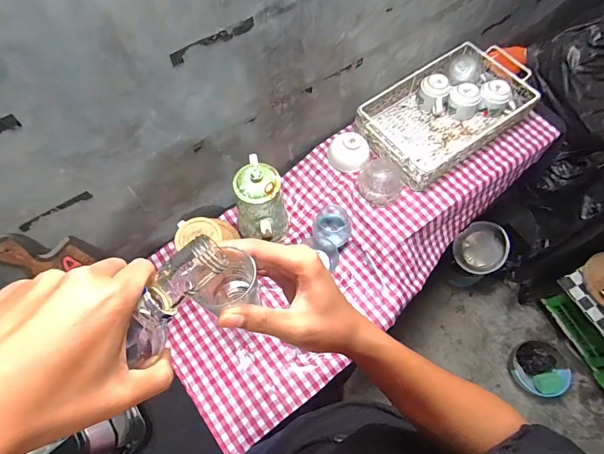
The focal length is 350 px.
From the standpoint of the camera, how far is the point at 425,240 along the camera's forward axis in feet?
2.903

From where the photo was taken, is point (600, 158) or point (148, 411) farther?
point (600, 158)

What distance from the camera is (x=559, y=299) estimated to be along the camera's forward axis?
1311 millimetres

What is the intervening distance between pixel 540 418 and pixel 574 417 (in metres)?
0.125

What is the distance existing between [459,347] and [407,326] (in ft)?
0.716

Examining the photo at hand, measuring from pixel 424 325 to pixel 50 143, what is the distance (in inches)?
56.34

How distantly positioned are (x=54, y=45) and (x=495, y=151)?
972 millimetres

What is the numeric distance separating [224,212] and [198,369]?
38.7 cm

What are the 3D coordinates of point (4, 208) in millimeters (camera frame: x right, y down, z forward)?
(-476, -28, 547)

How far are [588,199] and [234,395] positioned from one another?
1.077 metres

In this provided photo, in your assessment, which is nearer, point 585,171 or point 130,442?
point 130,442

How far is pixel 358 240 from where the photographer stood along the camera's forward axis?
867 mm

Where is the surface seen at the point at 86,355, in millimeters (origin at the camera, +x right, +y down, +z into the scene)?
(-107, 64, 166)

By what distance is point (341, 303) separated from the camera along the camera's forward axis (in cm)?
27.6

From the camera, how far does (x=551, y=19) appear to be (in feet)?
4.027

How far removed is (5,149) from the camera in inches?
19.01

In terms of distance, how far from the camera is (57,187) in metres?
0.578

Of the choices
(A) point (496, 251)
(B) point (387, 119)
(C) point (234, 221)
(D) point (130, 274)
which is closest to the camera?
(D) point (130, 274)

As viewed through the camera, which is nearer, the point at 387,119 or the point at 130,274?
the point at 130,274

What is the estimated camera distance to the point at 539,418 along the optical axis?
4.609 ft

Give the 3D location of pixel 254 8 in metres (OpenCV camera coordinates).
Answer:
(-0.075, -0.340, 0.564)

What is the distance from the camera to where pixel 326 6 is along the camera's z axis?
648mm

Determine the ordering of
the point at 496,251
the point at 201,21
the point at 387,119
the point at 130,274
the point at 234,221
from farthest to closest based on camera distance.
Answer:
the point at 496,251 → the point at 387,119 → the point at 234,221 → the point at 201,21 → the point at 130,274
